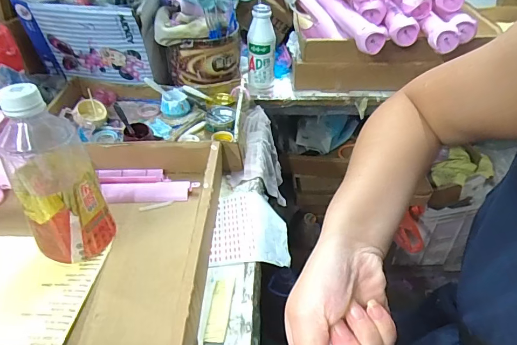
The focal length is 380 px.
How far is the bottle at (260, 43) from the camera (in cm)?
69.4
